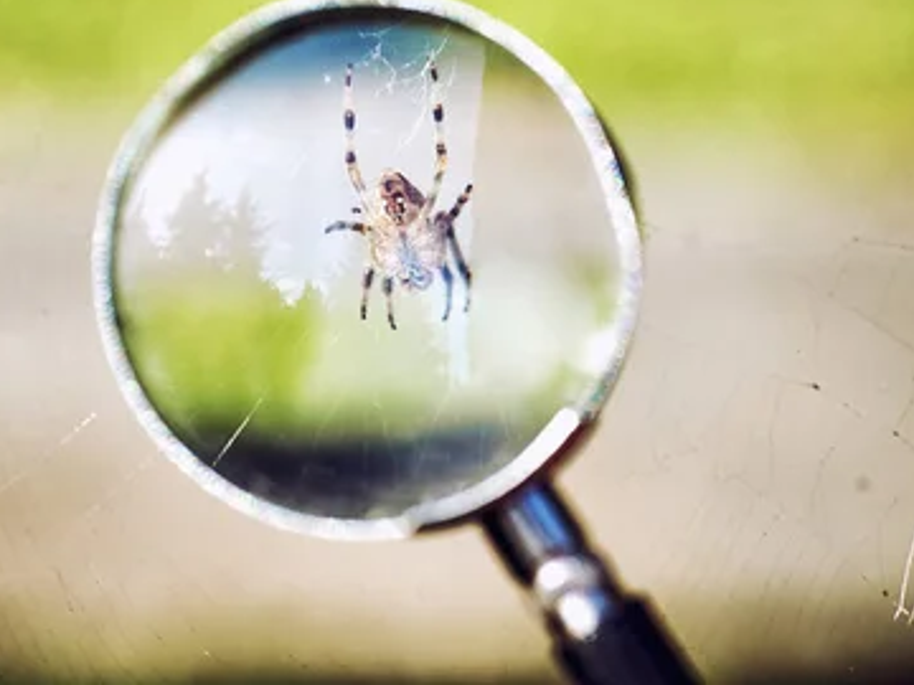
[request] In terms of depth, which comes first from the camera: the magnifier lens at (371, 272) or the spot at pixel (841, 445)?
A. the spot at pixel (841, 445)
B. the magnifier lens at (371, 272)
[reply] B
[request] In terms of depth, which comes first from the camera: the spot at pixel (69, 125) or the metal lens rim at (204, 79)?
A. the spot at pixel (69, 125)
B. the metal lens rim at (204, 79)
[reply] B
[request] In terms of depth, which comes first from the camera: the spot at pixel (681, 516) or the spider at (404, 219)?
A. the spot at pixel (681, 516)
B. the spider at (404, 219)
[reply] B
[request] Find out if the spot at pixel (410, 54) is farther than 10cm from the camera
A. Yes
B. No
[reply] A
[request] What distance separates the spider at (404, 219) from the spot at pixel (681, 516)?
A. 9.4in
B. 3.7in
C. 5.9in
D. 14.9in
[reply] B
